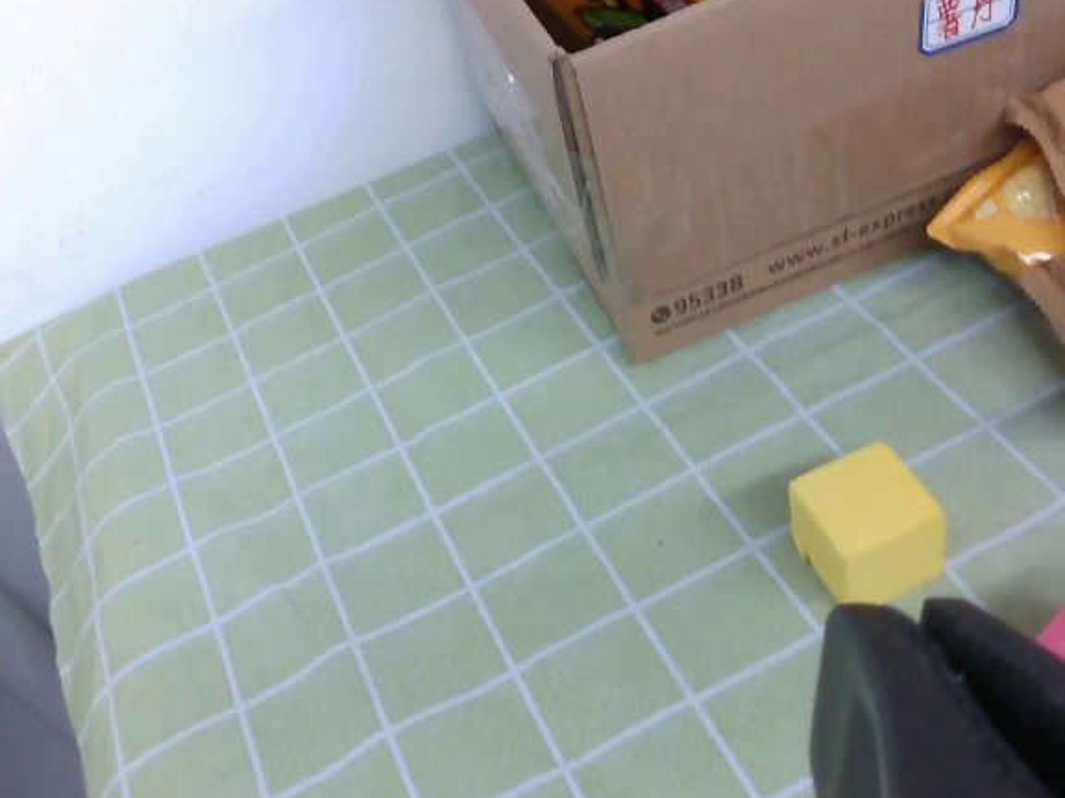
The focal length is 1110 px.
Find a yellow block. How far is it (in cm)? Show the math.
Location: (869, 519)
Edge pixels: (837, 459), (900, 595)
Size in the image = √((900 - 837)² + (595 - 459)²) = 150 px
True size ≈ 5.2 cm
Depth = focal length × true size / size in the image = 1110 × 5.2 / 150 = 38.5 cm
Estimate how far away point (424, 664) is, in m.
0.422
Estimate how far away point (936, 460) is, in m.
0.425
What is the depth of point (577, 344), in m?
0.515
